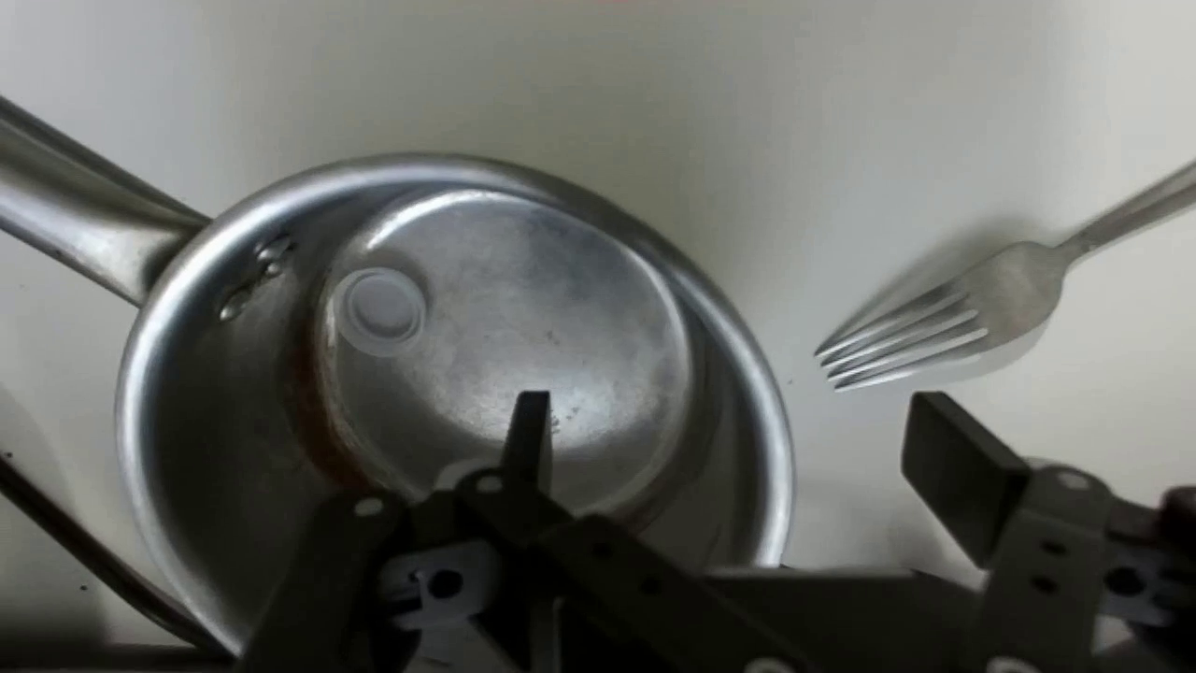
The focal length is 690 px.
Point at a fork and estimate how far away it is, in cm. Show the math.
Pixel: (1019, 290)
Edges: (1000, 249), (1039, 325)
Size in the image = sqrt((1039 - 1000)^2 + (325 - 249)^2) = 85 px
Actual size ≈ 2.7 cm
Depth = focal length * actual size / size in the image = 690 * 2.7 / 85 = 21.9 cm
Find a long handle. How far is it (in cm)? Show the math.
Pixel: (85, 206)
Edges: (48, 254), (105, 158)
Size in the image = sqrt((105 - 48)^2 + (254 - 158)^2) = 112 px
Actual size ≈ 2.4 cm
Depth = focal length * actual size / size in the image = 690 * 2.4 / 112 = 14.8 cm
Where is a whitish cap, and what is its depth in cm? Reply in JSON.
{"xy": [379, 314], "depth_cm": 22.8}
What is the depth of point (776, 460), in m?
0.166
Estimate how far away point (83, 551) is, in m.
0.274
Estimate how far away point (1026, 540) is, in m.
0.093
